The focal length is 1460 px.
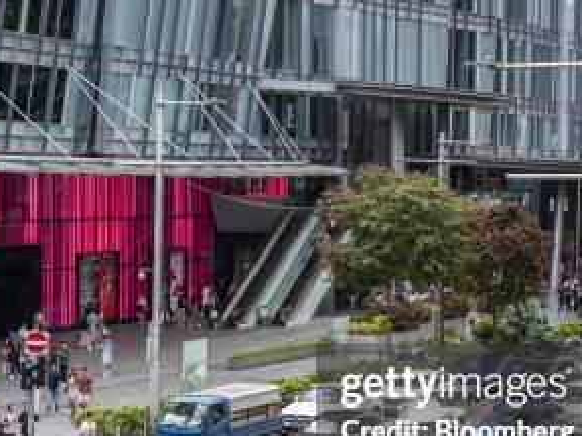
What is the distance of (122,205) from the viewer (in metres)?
64.5

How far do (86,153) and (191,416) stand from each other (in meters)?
24.9

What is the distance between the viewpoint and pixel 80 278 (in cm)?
6202

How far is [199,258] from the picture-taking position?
69.4m

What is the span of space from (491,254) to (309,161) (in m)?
20.8

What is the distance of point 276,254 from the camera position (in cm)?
6850

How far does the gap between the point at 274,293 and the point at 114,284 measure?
722 cm

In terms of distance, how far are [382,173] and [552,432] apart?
19.7 metres

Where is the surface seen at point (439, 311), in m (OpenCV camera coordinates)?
(5.17, 3.27, 51.28)

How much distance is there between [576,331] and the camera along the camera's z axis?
59.5 m

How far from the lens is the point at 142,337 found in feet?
198

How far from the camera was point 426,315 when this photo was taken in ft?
217

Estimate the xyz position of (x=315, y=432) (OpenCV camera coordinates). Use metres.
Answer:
(0.61, 5.40, 36.47)

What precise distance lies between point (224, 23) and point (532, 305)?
18.5 metres

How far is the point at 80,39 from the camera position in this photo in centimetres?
5744

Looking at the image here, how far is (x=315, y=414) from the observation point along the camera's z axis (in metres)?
37.6

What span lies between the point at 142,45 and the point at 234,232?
44.1ft

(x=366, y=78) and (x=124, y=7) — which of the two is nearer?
(x=124, y=7)

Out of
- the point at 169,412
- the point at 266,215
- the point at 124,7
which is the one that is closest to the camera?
the point at 169,412

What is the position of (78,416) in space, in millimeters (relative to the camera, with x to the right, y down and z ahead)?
(-5608, 5238, 37987)

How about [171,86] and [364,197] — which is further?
[171,86]

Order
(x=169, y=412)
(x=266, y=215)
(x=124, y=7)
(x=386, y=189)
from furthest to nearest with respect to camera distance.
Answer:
(x=266, y=215), (x=124, y=7), (x=386, y=189), (x=169, y=412)

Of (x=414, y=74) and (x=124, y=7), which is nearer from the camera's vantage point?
(x=124, y=7)
